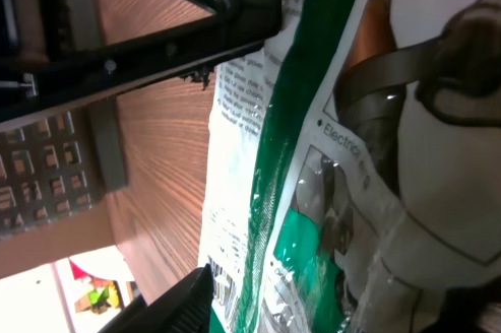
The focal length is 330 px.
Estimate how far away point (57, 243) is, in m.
0.679
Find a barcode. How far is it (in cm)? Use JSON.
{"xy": [224, 281], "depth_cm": 17.6}
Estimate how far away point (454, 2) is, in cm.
6.3
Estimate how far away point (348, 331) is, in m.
0.101
